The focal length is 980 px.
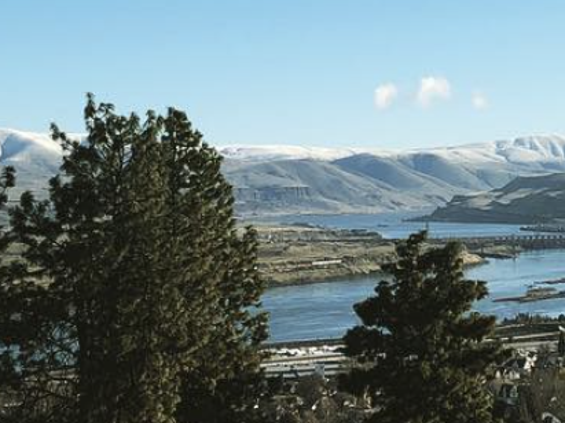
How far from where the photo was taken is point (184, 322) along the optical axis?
1126 inches

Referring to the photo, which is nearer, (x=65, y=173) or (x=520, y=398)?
(x=65, y=173)

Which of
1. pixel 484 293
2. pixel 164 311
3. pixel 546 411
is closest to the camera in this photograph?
pixel 164 311

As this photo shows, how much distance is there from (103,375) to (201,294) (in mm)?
3654

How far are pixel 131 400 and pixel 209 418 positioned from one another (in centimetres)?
484

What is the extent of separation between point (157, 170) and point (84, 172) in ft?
7.01

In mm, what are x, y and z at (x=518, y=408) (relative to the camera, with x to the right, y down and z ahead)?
(12208, 10164, 49889)

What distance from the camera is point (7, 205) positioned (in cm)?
2976

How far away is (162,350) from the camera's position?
2875 centimetres

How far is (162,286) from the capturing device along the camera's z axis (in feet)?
92.2

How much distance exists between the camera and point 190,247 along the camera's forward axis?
98.2ft

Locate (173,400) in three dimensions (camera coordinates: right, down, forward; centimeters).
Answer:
(-308, 544, 2881)

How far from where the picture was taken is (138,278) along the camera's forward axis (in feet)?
91.7

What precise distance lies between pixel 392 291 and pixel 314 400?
29.4 m

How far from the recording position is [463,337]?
31605 millimetres

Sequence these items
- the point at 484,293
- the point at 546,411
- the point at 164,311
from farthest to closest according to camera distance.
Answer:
1. the point at 546,411
2. the point at 484,293
3. the point at 164,311

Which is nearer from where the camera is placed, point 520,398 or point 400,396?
point 400,396

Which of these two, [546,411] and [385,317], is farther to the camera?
[546,411]

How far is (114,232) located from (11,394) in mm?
6011

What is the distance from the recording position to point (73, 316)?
97.0 feet

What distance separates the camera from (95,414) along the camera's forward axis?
28.5 metres

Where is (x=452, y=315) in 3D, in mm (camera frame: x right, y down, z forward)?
(5533, 3358, 31372)

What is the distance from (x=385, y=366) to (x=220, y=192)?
8.19 metres
